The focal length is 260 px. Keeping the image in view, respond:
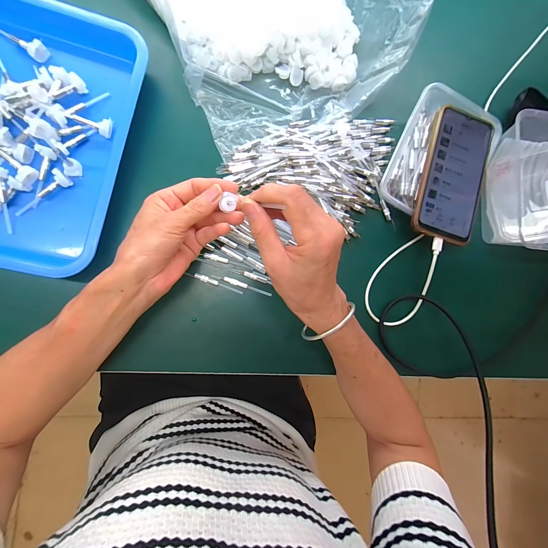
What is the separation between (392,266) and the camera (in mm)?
339

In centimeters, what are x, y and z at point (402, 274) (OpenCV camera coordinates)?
(16.9, 0.1, 33.9)

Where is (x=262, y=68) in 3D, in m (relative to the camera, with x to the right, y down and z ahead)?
(-0.015, -0.265, 0.332)

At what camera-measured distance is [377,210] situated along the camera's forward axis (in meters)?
0.343

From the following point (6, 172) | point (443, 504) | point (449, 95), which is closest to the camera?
point (443, 504)

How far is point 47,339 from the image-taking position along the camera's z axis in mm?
224

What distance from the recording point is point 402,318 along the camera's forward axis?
337mm

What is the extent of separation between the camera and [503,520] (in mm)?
1319

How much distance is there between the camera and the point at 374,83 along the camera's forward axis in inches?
13.26

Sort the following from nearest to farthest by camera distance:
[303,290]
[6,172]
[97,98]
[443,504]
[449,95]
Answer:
[303,290] → [443,504] → [6,172] → [97,98] → [449,95]

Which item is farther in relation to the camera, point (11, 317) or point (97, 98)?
point (11, 317)

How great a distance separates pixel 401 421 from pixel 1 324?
52.3 cm

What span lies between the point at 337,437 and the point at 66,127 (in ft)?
2.110

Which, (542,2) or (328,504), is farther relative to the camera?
(542,2)

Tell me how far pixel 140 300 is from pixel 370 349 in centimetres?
23.5

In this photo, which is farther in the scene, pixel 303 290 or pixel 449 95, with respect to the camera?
pixel 449 95

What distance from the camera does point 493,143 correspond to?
34.3 centimetres

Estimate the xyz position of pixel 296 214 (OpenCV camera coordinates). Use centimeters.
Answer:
(1.6, -4.3, 18.8)

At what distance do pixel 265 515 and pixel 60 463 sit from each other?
3.940 feet

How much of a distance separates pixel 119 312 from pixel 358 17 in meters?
0.468

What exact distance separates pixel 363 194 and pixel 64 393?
0.393 m

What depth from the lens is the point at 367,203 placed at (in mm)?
338

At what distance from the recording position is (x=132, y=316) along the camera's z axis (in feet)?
0.805
